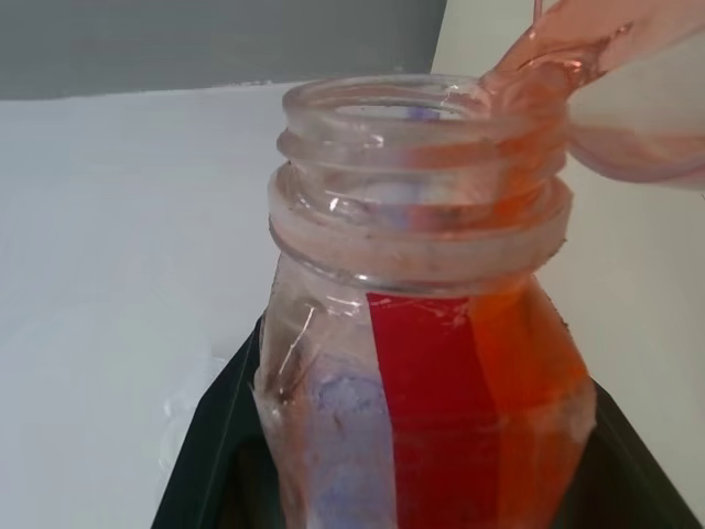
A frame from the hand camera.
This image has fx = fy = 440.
more distant: the surface at [132, 345] or the surface at [230, 455]	the surface at [132, 345]
sensor-to-surface at [204, 450] distance	6.1 centimeters
the surface at [277, 464] z distance from camera	6.3 centimeters
